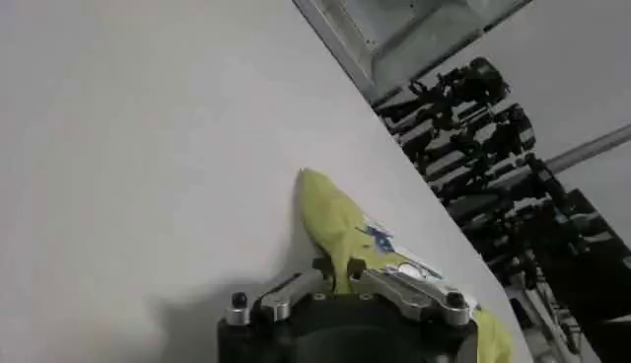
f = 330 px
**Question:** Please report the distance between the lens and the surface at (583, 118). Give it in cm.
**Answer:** approx. 156.1 cm

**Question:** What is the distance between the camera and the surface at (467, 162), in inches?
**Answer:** approx. 50.0 in

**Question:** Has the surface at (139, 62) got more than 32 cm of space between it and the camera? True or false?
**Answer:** false

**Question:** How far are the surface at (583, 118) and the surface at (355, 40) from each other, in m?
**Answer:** approx. 1.249 m

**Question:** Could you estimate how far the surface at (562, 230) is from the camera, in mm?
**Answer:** approx. 1366 mm

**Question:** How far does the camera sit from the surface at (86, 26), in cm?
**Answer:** approx. 16.1 cm

